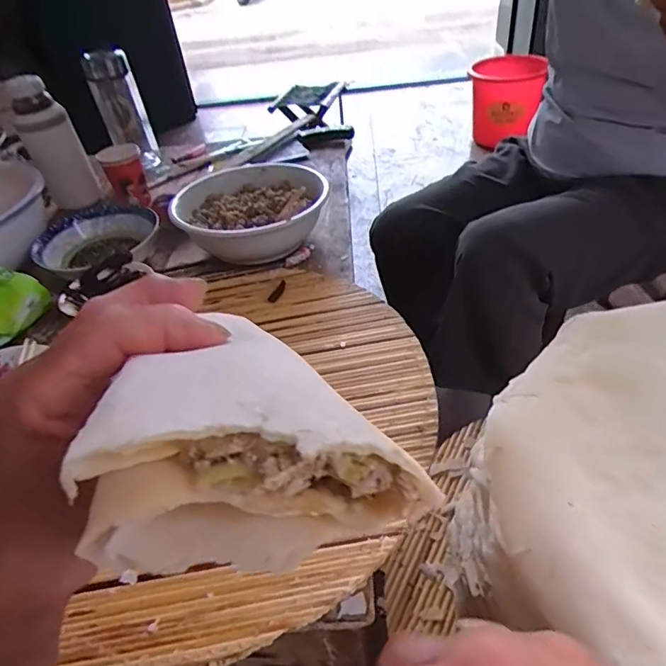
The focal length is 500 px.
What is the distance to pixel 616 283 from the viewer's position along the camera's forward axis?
819 millimetres

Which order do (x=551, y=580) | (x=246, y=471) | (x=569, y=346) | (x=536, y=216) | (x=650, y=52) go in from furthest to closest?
(x=650, y=52)
(x=536, y=216)
(x=569, y=346)
(x=551, y=580)
(x=246, y=471)

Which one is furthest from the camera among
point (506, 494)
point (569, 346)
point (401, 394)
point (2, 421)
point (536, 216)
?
point (536, 216)

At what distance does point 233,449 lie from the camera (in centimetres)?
11.0

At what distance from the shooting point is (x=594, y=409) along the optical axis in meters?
0.38

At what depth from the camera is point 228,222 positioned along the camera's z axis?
0.74m

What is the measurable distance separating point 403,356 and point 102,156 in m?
0.85

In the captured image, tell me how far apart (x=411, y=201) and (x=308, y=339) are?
46.5 centimetres

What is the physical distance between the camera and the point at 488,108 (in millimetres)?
2147

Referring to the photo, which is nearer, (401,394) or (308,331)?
(401,394)

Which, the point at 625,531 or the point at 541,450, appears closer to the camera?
the point at 625,531

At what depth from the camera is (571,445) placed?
36.4 cm

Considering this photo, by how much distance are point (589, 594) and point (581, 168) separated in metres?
0.77

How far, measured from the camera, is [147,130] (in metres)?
1.14

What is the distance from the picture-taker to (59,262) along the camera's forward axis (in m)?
0.82

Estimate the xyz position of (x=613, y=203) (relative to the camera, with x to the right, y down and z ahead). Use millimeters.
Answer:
(393, -181, 701)

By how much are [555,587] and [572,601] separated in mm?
11

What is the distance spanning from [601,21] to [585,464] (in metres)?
0.78

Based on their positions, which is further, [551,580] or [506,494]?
[506,494]

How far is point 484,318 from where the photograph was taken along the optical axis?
0.73 m

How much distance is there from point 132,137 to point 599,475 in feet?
3.82

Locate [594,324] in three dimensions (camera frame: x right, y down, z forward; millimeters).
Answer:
(231, -7, 442)

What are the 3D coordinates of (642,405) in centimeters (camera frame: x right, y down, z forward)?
(23.5, 5.5, 38.0)
